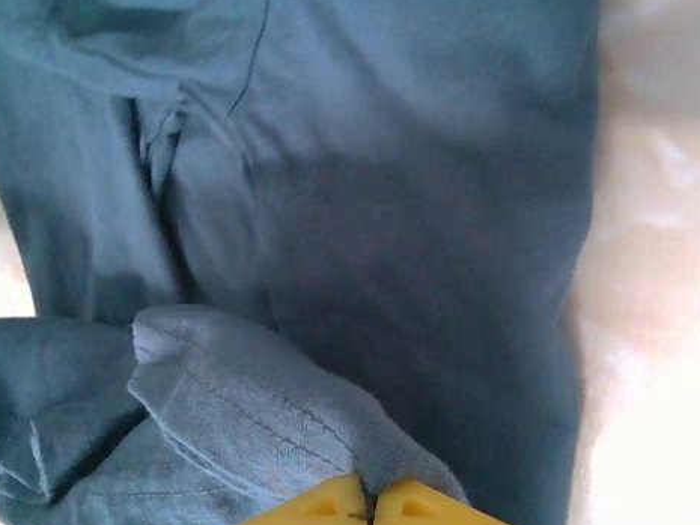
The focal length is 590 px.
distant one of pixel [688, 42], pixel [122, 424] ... pixel [122, 424]
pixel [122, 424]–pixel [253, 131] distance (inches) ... 4
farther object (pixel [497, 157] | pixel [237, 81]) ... pixel [237, 81]
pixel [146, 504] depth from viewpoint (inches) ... 6
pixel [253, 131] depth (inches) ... 6
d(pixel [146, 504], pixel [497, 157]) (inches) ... 5
